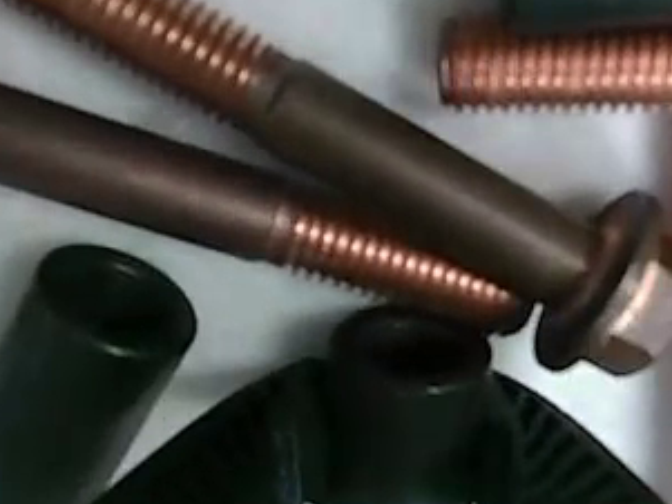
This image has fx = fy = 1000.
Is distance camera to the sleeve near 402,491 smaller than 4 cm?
Nope
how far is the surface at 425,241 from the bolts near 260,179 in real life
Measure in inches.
0.7 in
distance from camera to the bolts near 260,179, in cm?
9.9 cm
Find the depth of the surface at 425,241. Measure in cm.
9.8 cm
